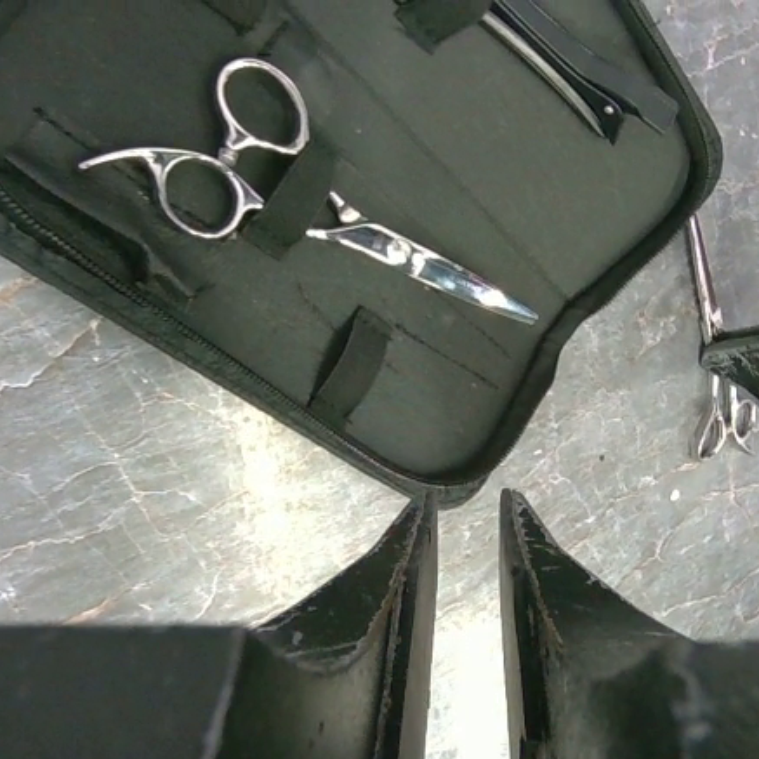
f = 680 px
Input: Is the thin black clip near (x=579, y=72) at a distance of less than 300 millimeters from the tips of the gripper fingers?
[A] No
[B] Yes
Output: B
